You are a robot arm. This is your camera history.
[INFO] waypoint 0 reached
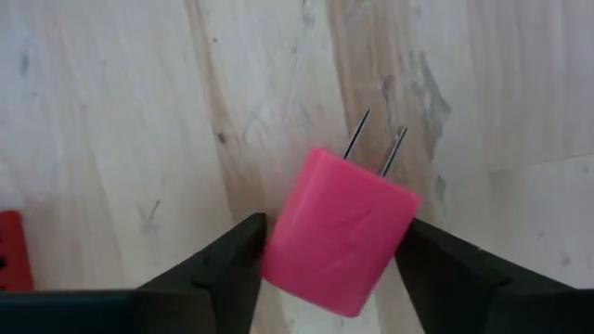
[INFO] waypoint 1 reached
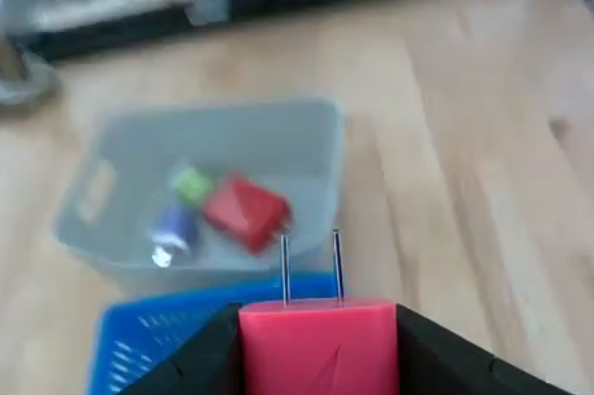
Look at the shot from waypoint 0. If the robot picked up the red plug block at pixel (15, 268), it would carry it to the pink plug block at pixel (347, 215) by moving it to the right in the frame.
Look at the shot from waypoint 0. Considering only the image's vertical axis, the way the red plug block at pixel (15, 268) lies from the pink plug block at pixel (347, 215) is down.
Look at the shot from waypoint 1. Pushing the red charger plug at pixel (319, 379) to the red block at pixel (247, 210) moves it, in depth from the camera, farther
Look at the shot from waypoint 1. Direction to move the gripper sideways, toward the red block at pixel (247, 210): left.
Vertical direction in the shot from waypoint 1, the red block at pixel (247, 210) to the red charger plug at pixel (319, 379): down.
